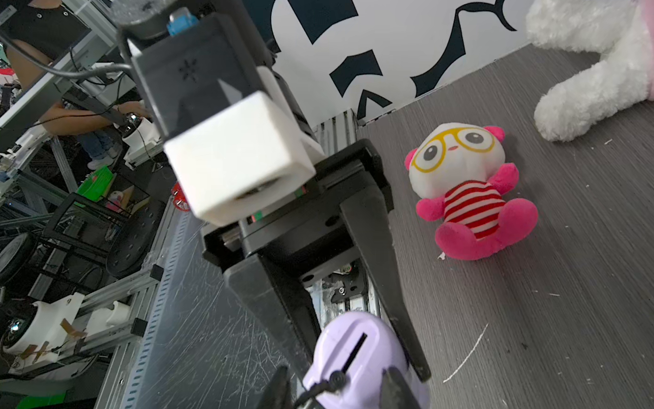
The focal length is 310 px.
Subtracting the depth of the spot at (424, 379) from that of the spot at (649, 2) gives two hundred five millimetres.
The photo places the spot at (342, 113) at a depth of seven hundred twenty-four millimetres.
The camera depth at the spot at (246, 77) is eighty-five millimetres.
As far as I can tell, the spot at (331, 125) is seven hundred nineteen millimetres from the camera.
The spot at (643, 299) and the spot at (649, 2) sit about three hundred twelve millimetres from each other.
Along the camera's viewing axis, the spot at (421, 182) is four hundred seventeen millimetres out.
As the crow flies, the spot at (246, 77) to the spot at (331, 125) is six hundred fifty millimetres.
